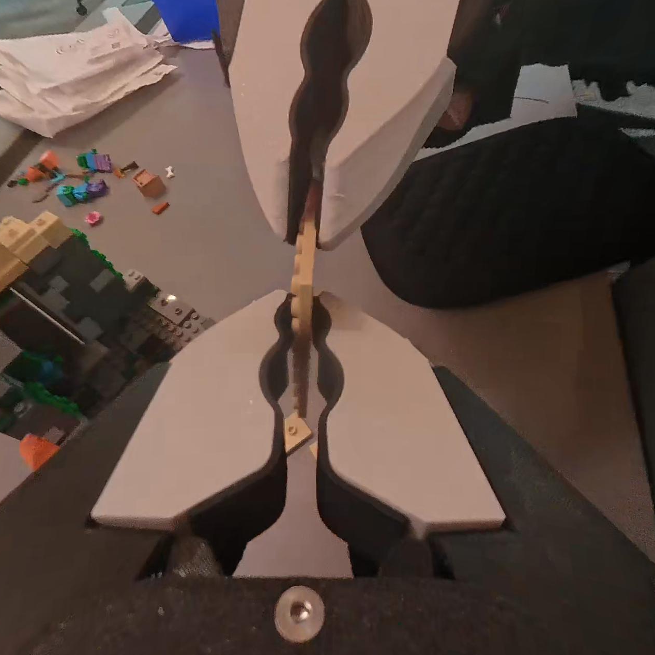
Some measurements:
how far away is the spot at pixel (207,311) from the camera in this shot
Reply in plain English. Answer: The distance from the camera to the spot at pixel (207,311) is 0.291 m.
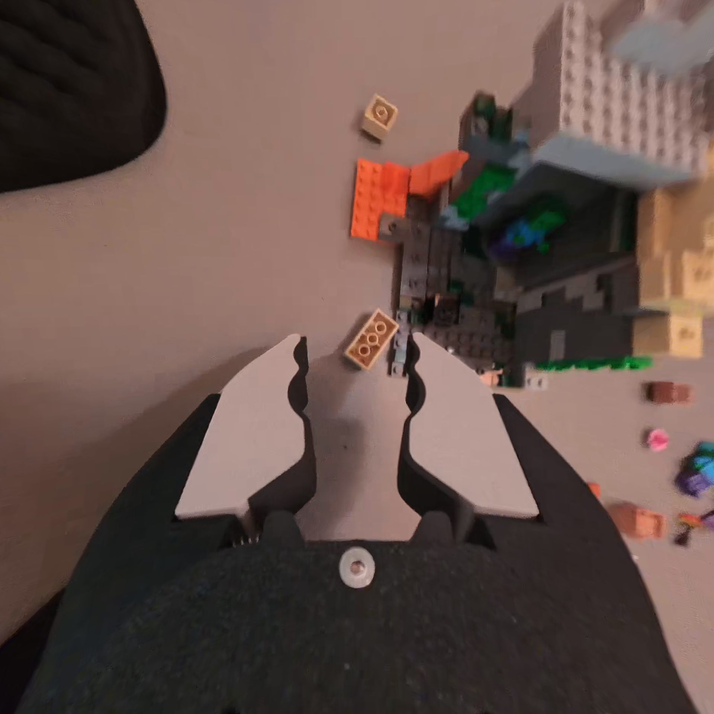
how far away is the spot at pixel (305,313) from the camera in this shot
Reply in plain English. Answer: The distance from the camera to the spot at pixel (305,313) is 0.171 m.
